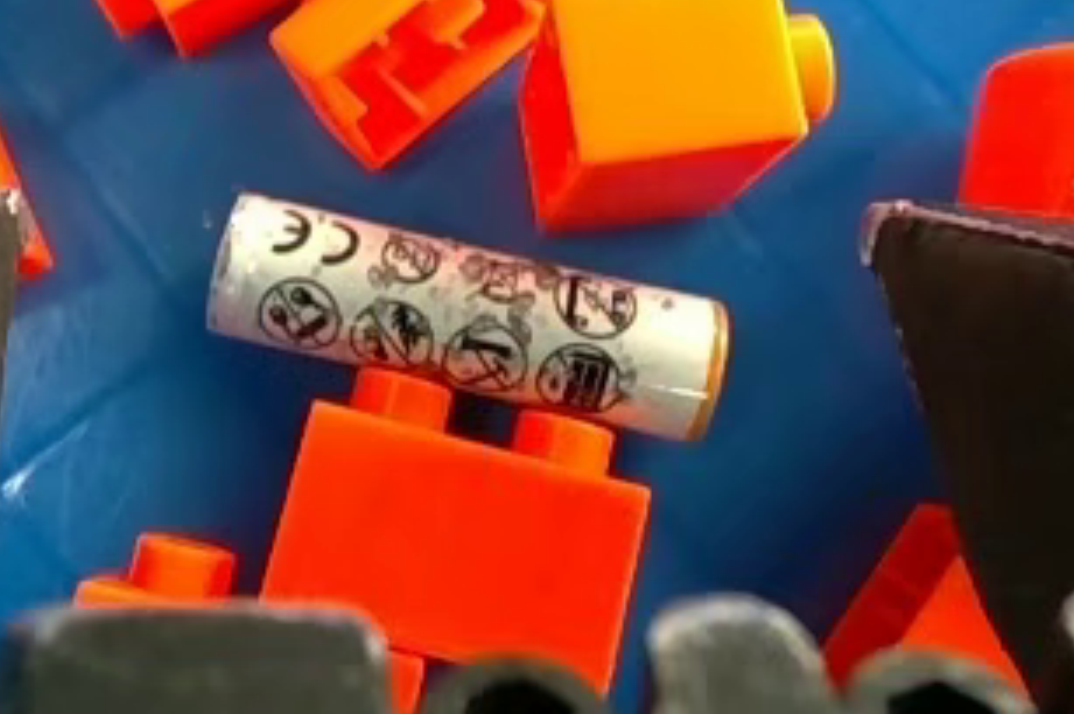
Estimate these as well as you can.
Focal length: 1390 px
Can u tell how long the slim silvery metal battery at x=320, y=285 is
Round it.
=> 5 cm
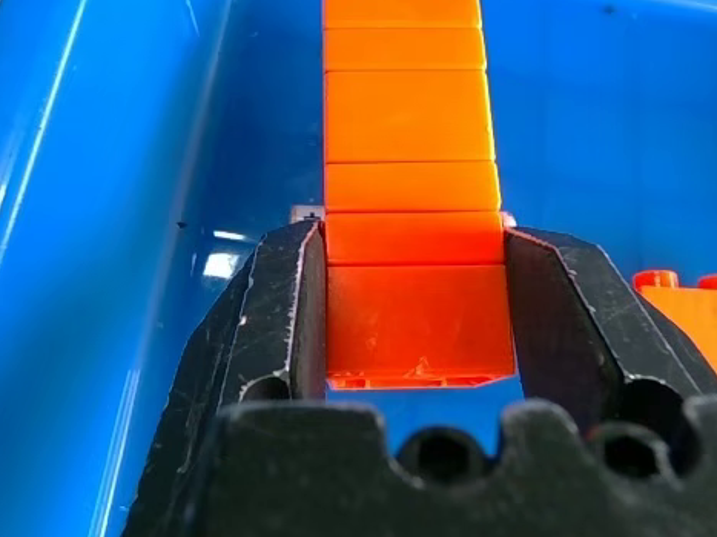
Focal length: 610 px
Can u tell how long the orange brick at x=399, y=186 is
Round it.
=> 3 cm
